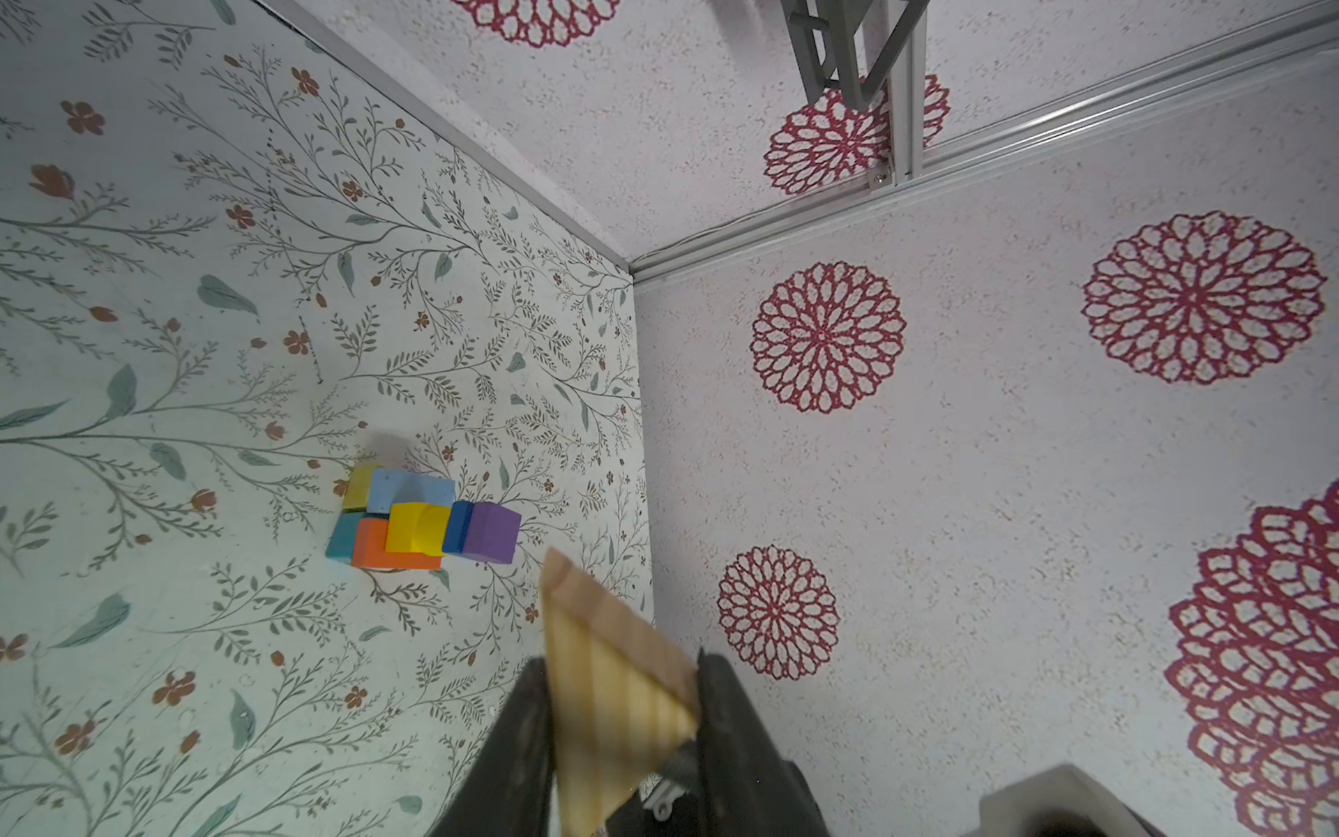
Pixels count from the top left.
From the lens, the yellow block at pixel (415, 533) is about twelve inches away.
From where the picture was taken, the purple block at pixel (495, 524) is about eleven inches away.
